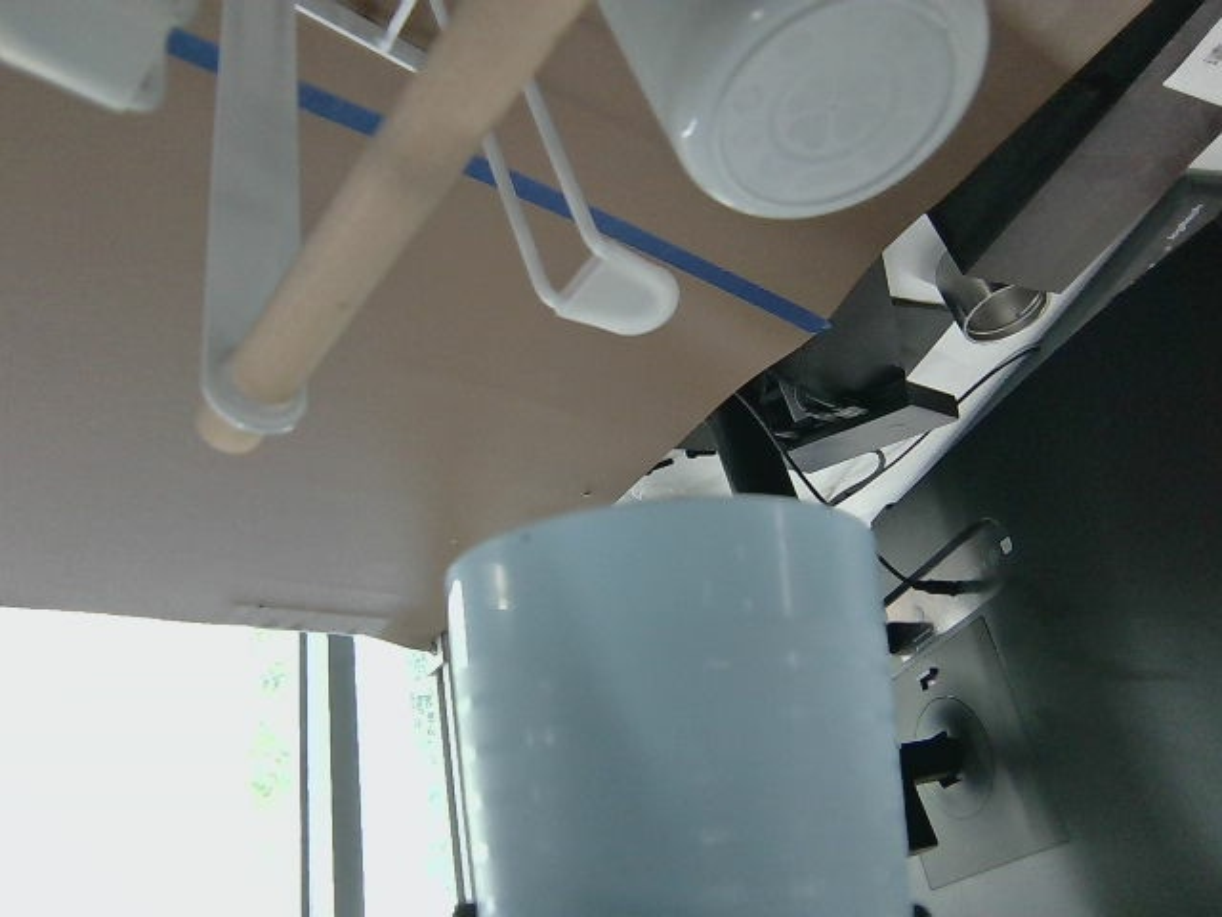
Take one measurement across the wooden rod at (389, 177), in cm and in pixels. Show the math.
Physical size ≈ 1.3 cm
Opposite edges: (360, 156), (432, 209)
Size in pixels = √((432 − 360)² + (209 − 156)²) = 89 px
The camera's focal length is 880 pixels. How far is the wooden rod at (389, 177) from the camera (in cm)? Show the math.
Depth = focal length × physical size ÷ size in pixels = 880 × 1.3 ÷ 89 = 12.9 cm
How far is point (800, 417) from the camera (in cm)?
62.4
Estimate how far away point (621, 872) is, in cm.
10.9
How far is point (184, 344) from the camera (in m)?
0.383
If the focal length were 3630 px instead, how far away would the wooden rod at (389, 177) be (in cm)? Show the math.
Depth = focal length × physical size ÷ size in pixels = 3630 × 1.3 ÷ 89 = 53.0 cm
